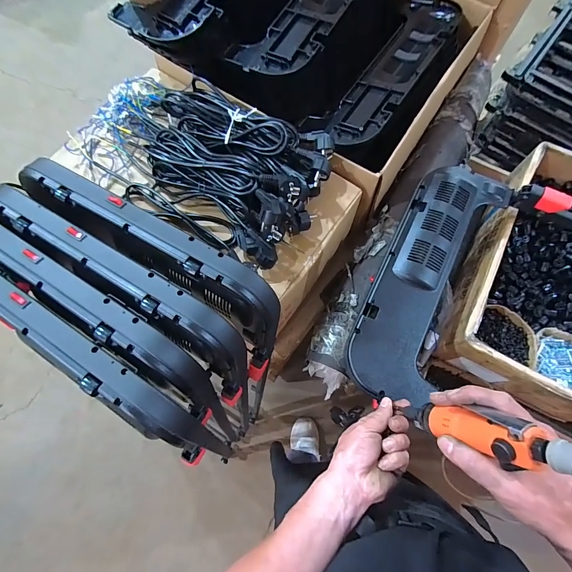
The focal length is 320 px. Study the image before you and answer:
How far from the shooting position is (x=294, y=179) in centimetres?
51.2

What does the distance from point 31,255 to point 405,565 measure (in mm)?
581

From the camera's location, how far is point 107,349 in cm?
42.3

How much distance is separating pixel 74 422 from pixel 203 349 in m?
1.34

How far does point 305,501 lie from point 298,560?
0.06 m

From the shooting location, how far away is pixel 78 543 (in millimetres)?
1261

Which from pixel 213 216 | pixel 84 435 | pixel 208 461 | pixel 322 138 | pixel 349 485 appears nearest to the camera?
pixel 349 485

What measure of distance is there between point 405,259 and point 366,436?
31.4cm

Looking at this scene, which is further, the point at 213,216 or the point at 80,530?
the point at 80,530

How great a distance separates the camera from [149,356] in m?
0.42

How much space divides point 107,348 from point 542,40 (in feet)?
6.54

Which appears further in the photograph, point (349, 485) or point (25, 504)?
point (25, 504)

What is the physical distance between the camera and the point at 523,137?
140.7cm

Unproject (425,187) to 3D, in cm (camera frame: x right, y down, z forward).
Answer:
(27.4, -19.3, 63.0)

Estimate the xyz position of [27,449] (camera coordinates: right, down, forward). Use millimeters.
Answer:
(-1076, 682, 1342)

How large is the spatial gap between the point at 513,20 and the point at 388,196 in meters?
0.53

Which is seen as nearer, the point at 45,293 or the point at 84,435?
the point at 45,293

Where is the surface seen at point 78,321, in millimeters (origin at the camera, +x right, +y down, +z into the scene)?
(-273, 47, 428)

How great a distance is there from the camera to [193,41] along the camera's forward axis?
610mm

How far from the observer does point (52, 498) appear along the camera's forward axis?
1310 millimetres

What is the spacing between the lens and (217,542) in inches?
46.88

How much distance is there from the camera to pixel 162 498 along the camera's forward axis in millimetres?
1280

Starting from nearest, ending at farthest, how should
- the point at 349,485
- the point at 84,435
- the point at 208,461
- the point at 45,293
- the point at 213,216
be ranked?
the point at 349,485 < the point at 45,293 < the point at 213,216 < the point at 208,461 < the point at 84,435
